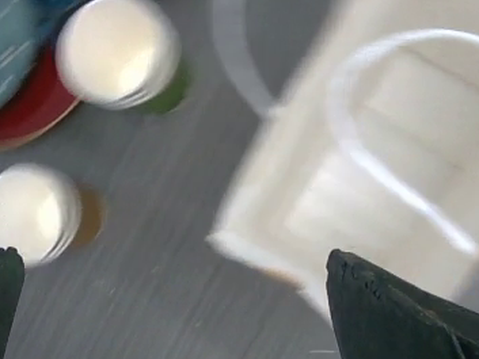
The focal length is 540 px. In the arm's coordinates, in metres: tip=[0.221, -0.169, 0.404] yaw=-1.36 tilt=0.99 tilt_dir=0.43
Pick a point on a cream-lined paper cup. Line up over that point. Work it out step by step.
Cream-lined paper cup: pixel (35, 213)
Spot straight below the gripper: (256, 243)
Error right in the image ~ -0.226 m
Error up in the image ~ 0.023 m
Image right, in the arm's axes = (cos(yaw), sin(yaw)) = (cos(-1.36), sin(-1.36)) = (0.209, -0.978)
Image up, in the arm's axes = (-sin(yaw), cos(yaw)) = (0.978, 0.209)
Move = error right * image right + error up * image up = -0.226 * (0.209, -0.978) + 0.023 * (0.978, 0.209) = (-0.025, 0.226) m
Target = tip + move = (0.221, -0.169) + (-0.025, 0.226) = (0.196, 0.057) m
Length of the move = sqrt((-0.025)**2 + 0.226**2) = 0.227 m
Lined up before moving (within 0.02 m)? 0.227 >= 0.02, so no
